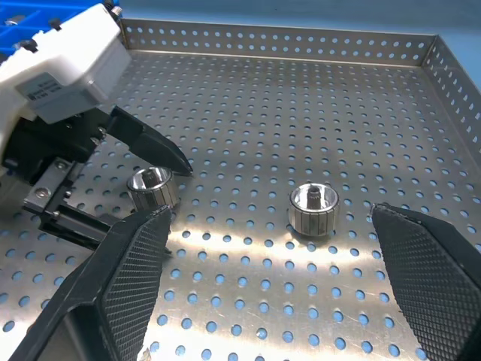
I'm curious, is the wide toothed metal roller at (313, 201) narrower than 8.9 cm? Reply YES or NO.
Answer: YES
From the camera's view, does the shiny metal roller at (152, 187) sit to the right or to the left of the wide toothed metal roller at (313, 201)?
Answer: left
